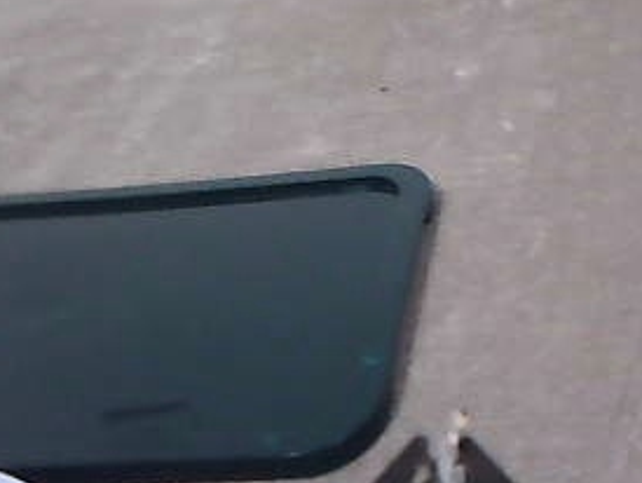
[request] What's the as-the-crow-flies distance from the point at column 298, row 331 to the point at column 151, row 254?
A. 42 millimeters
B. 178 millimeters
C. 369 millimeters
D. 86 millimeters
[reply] D.
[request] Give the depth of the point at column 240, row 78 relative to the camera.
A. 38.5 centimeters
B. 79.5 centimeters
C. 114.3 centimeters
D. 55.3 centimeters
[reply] D.
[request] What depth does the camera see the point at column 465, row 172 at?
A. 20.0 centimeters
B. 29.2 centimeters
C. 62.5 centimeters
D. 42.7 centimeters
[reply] D.
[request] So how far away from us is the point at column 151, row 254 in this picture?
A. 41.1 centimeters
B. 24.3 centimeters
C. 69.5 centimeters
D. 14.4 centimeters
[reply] A.
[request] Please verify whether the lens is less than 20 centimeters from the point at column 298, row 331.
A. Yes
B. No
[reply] B.
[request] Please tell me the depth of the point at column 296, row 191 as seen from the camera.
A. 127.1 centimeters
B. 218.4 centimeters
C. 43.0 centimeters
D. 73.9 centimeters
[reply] C.
